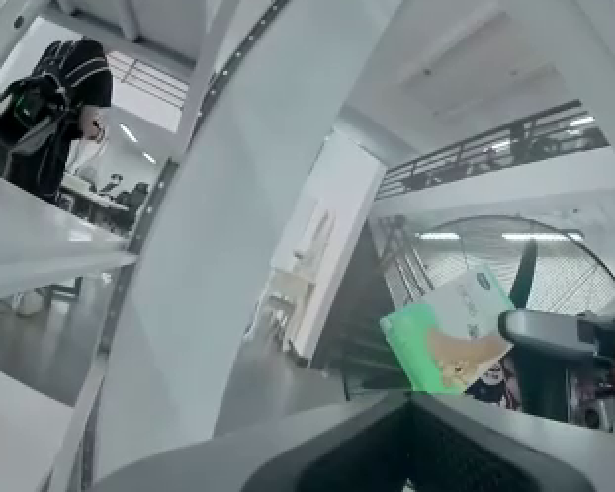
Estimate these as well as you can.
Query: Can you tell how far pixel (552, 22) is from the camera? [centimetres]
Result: 93.5 centimetres
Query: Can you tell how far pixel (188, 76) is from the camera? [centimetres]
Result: 65.2 centimetres
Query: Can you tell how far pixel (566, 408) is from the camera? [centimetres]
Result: 14.2 centimetres
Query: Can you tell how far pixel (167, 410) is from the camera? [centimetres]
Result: 54.9 centimetres
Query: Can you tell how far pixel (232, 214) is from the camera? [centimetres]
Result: 57.5 centimetres
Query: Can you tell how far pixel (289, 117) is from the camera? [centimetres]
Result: 59.2 centimetres
